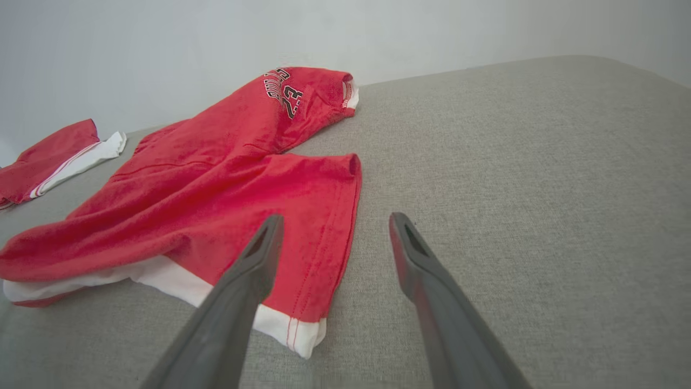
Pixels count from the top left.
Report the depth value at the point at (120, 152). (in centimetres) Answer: Maybe 41.0 cm.
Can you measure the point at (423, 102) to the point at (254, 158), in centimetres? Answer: Around 20.8 cm.
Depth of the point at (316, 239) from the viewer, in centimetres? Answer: That's 18.8 cm.
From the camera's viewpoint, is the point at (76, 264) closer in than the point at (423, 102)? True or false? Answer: true
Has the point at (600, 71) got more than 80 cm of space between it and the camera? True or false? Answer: false
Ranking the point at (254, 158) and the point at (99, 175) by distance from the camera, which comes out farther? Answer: That would be the point at (99, 175).
